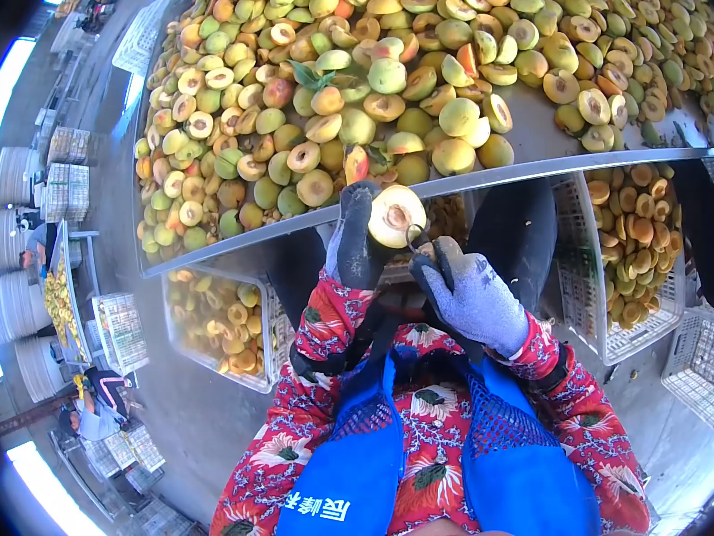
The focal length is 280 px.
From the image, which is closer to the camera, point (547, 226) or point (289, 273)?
point (547, 226)

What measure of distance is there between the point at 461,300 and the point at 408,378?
0.194m

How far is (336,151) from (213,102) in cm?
31.6

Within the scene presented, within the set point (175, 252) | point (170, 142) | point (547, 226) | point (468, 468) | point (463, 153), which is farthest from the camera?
point (175, 252)

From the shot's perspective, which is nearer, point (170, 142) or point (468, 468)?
point (468, 468)

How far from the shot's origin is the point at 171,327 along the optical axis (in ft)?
2.918

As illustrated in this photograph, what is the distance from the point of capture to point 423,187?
0.356 metres

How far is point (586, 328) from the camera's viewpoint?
20.85 inches

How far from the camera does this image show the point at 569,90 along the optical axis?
0.272 m

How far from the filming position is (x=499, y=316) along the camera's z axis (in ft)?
0.774

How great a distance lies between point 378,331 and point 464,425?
0.256 meters

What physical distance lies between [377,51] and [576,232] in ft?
1.930

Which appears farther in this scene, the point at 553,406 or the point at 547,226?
the point at 547,226

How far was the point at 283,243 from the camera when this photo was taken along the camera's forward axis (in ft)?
1.689

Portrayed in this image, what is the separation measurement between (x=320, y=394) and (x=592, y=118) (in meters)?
0.582

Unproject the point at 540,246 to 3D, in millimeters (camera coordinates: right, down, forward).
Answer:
(299, -33, 376)

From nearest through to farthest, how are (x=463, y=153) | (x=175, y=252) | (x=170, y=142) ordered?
(x=463, y=153), (x=170, y=142), (x=175, y=252)

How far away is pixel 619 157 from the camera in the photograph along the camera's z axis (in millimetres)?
253

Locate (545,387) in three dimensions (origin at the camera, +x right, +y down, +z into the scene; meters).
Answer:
(0.223, 0.148, 0.249)

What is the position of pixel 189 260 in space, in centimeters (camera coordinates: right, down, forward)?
(-36.5, -1.3, 51.6)

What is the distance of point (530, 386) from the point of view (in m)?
0.264

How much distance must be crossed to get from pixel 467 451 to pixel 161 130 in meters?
0.759

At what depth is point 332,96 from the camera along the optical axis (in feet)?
1.201
